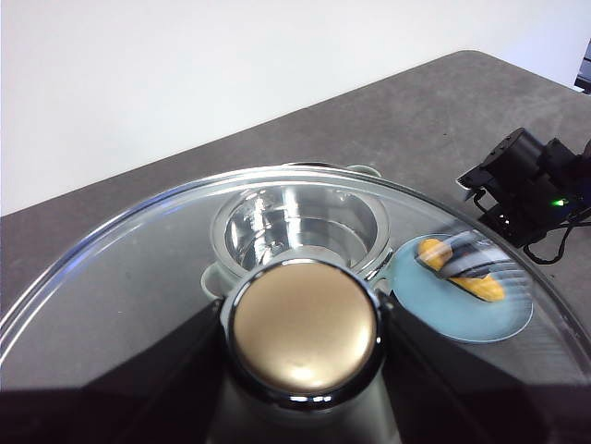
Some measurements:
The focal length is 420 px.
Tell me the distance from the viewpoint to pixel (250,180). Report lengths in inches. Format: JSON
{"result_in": 7.8}
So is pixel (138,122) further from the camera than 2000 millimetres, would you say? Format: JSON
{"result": false}
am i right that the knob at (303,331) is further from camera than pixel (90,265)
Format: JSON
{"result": false}
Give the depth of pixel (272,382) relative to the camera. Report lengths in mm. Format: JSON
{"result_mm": 93}
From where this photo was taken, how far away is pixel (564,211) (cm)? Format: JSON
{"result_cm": 48.1}
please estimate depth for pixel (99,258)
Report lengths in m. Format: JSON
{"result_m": 0.176}
